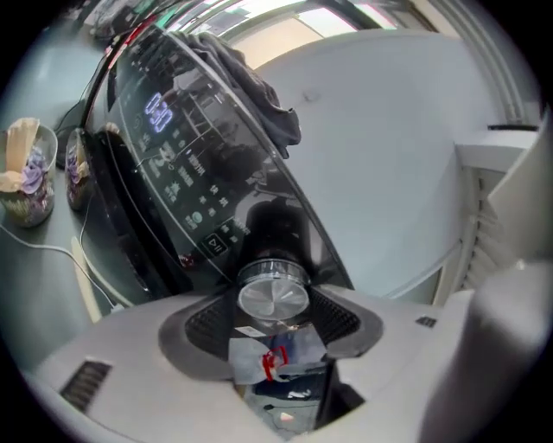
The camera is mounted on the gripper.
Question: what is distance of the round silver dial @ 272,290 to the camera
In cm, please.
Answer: about 8.8 cm

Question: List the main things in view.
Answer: A black appliance with a control panel and a silver knob, a dark cloth, a decorated container, and some cables are in view.

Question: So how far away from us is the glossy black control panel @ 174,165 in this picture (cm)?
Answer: about 7.6 cm

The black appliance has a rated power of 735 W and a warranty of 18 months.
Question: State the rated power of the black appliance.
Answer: 735 W

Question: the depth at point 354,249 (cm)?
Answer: about 89.0 cm

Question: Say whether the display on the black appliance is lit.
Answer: Yes, the display on the black appliance is lit.

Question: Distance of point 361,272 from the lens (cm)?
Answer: about 94.9 cm

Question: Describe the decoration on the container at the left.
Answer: Purple flower-like decoration

